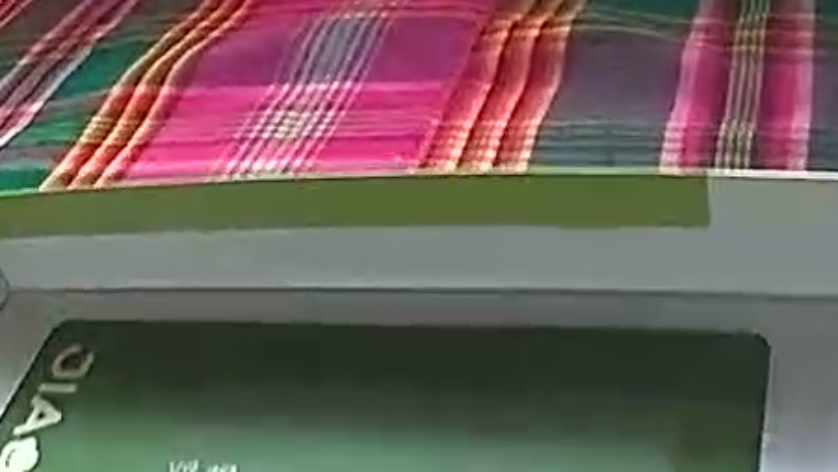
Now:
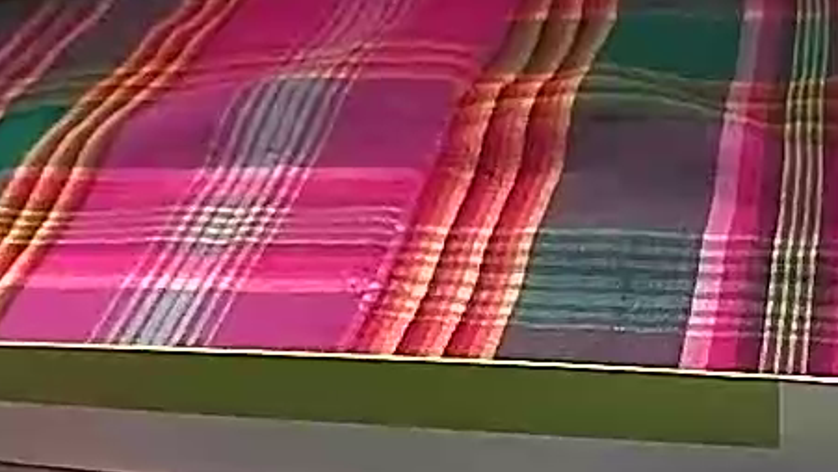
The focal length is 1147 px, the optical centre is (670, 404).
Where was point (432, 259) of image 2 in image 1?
[459, 143]
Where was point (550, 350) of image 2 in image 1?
[551, 183]
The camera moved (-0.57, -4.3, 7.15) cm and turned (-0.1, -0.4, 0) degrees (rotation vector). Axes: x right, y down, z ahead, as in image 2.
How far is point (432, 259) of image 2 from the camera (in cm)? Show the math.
In image 1: (459, 143)
Lens distortion: too large to triangulate
Depth by eye ≈ 24.4 cm
